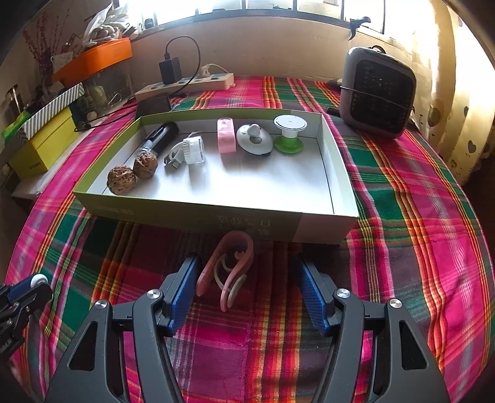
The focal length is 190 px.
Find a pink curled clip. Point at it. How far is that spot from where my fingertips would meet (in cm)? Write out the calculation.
Where the fingertips would meet: at (247, 260), depth ≈ 12.9 cm
Pink curled clip: at (236, 238), depth ≈ 12.0 cm
Ahead = object depth - fingertip depth = 12.0 - 12.9 = -0.9 cm
Right of the fingertips ≈ -0.7 cm
Down from the fingertips ≈ -1.7 cm
Distance = √(ahead² + right² + down²) = √((-0.9)² + (-0.7)² + (-1.7)²) = 2.0 cm
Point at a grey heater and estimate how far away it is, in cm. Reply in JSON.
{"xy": [379, 86], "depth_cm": 17.3}
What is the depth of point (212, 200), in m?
0.161
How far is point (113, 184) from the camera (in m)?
0.148
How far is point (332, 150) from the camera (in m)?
0.158
